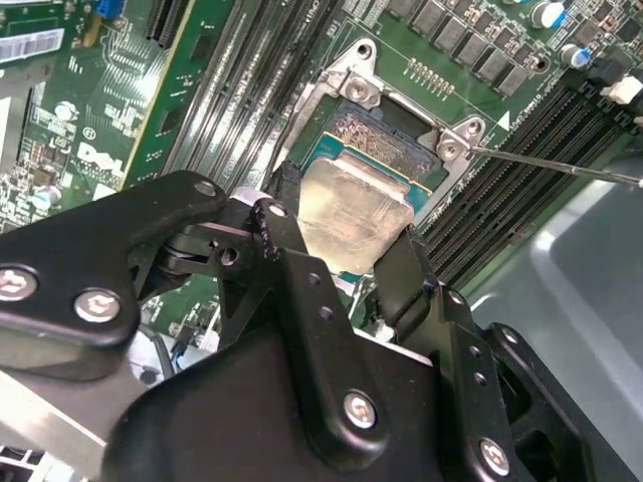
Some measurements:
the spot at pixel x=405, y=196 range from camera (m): 0.14
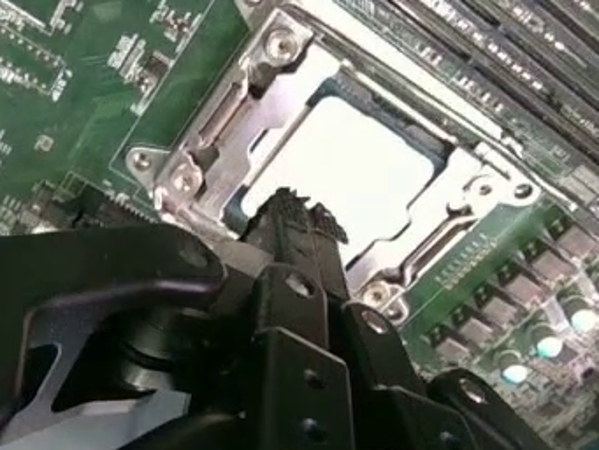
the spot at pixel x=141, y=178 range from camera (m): 0.20
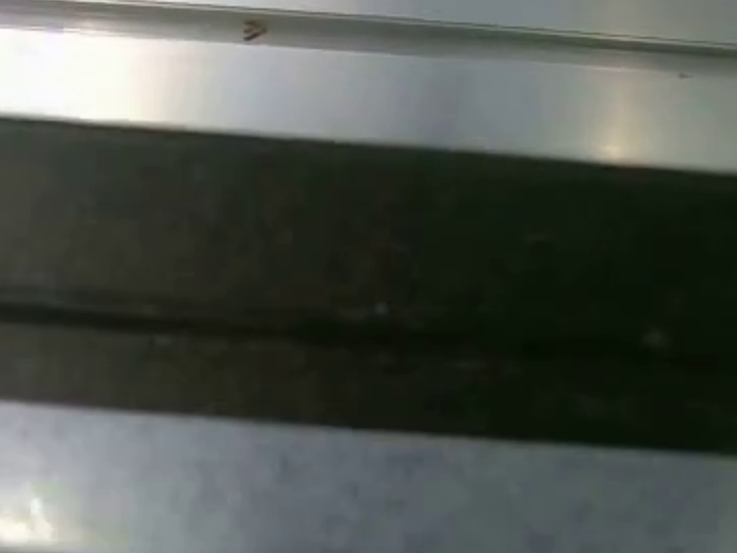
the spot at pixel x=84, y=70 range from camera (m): 0.21
